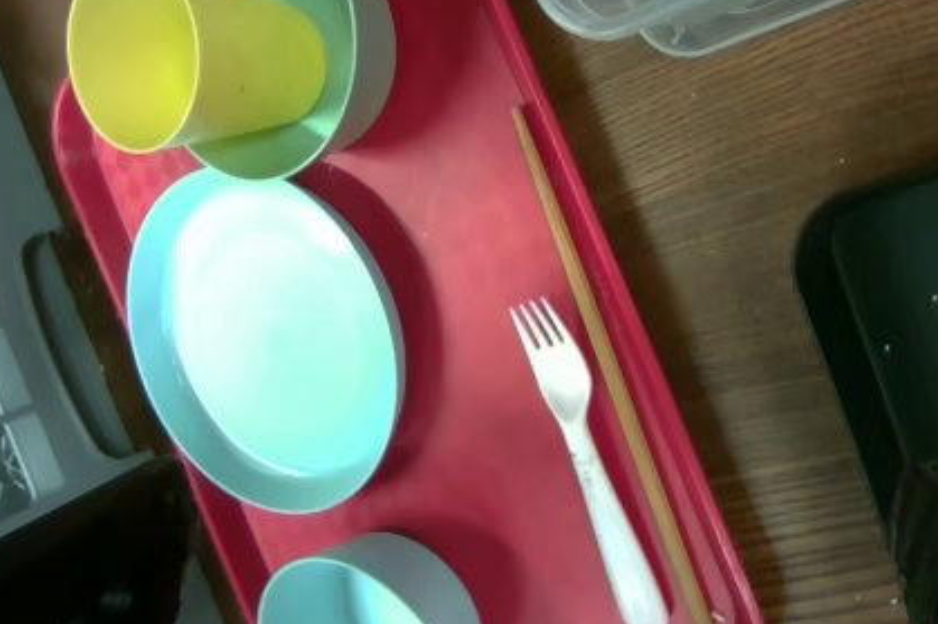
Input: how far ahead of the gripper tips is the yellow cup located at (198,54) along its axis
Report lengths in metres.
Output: 0.19 metres
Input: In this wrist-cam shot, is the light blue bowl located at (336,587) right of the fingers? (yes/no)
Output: No
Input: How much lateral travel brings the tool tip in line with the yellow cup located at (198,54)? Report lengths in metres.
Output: Left 0.13 metres
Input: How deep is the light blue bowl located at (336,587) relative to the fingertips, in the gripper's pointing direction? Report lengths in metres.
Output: 0.19 metres
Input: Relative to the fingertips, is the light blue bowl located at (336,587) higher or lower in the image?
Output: Lower
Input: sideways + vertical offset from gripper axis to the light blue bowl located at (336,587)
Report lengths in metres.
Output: Left 0.11 metres, down 0.25 metres
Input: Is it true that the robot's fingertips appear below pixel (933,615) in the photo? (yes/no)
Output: No
